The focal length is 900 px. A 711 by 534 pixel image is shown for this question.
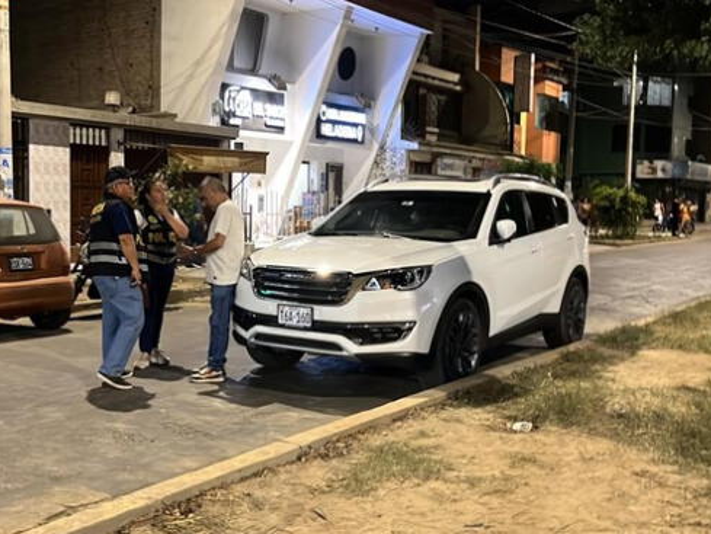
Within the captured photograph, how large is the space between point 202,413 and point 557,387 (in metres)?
2.95

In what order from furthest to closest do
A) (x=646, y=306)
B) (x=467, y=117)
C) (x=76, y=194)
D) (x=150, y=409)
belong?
(x=467, y=117)
(x=76, y=194)
(x=646, y=306)
(x=150, y=409)

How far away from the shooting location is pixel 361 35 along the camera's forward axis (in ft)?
98.1

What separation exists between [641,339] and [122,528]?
743 centimetres

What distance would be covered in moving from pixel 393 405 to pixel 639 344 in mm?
4361

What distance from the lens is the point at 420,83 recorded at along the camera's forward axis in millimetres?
34176

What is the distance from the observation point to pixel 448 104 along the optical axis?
37.5 metres

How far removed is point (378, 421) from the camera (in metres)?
6.39

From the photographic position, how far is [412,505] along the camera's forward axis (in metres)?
4.77

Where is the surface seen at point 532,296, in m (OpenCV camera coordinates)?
(1.79, 0.29, 9.14)

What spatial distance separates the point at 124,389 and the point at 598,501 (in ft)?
13.4

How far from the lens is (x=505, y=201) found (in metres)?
8.96

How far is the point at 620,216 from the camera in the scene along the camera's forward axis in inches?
1361

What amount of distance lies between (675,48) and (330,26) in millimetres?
16410

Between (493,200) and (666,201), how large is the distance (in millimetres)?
52522

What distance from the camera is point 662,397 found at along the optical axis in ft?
24.2

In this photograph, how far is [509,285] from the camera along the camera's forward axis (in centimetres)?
859

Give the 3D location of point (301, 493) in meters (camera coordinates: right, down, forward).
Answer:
(-0.30, 1.26, 4.97)

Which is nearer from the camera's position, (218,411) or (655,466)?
(655,466)

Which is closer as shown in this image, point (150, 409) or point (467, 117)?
point (150, 409)

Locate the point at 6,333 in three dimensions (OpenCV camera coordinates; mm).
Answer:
(-4101, 786, 10396)

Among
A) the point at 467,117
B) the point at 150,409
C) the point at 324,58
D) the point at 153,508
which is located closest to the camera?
the point at 153,508

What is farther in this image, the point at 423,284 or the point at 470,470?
the point at 423,284
